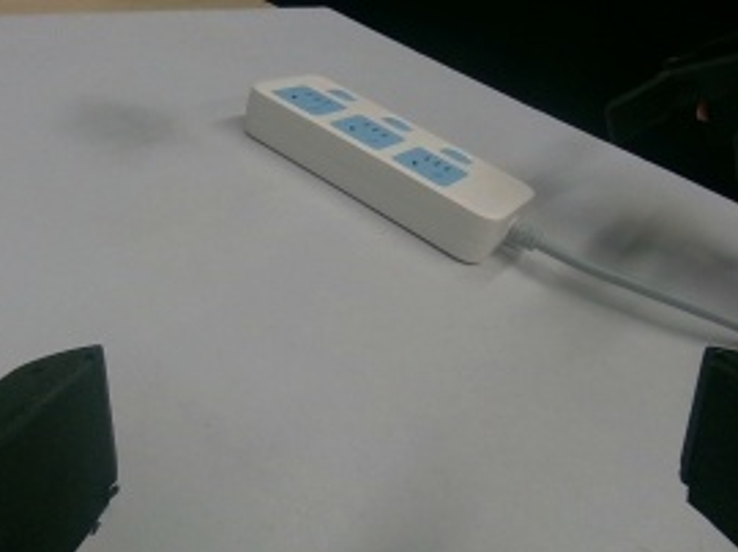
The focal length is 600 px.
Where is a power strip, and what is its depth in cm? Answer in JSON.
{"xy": [452, 198], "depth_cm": 29.6}
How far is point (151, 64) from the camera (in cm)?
38.9
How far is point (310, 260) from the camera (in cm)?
27.3
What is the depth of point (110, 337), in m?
0.21
